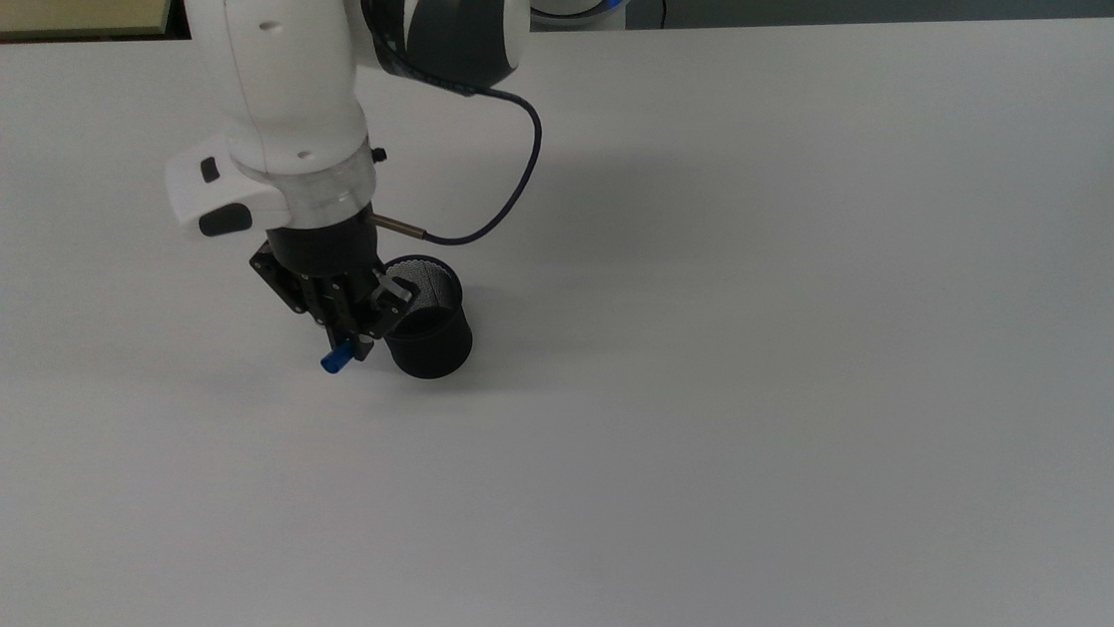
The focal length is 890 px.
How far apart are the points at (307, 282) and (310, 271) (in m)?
0.045
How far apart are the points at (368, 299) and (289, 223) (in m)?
0.136
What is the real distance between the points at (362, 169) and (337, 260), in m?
0.075
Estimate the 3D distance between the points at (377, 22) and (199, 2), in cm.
10.9
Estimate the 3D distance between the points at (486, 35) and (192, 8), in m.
0.164
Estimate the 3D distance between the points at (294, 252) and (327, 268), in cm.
2.4
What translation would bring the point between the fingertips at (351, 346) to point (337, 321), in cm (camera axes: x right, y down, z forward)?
-0.4, -2.0, -2.2
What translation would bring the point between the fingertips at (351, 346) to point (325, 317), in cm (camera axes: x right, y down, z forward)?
-0.7, -2.3, -4.2
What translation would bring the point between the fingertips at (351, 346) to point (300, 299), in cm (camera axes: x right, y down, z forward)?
-2.6, -3.8, -4.7
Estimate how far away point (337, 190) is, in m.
0.576
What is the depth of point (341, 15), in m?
0.512
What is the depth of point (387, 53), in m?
0.567
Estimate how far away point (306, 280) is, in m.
0.670
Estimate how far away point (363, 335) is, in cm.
72.9
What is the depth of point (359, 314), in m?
0.720
